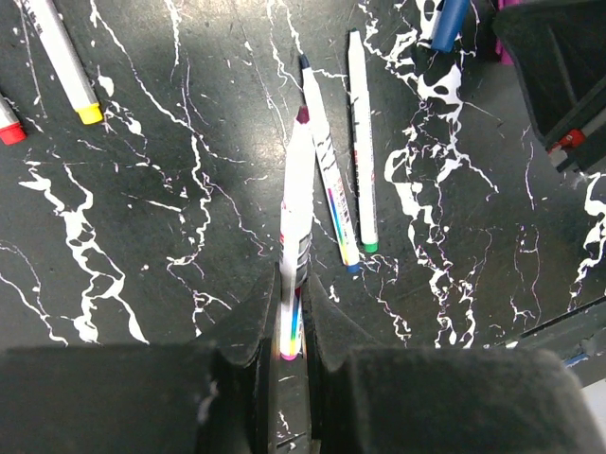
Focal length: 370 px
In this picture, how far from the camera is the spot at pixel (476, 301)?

Approximately 30 centimetres.

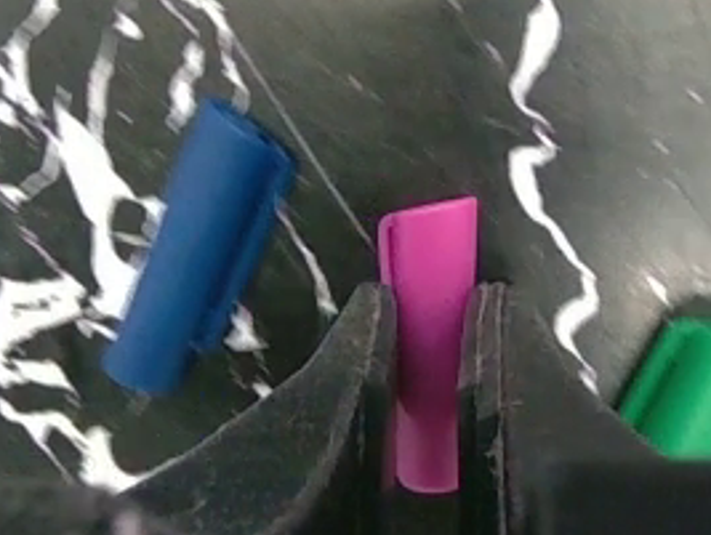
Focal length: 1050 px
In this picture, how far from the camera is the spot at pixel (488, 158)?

Approximately 15 centimetres.

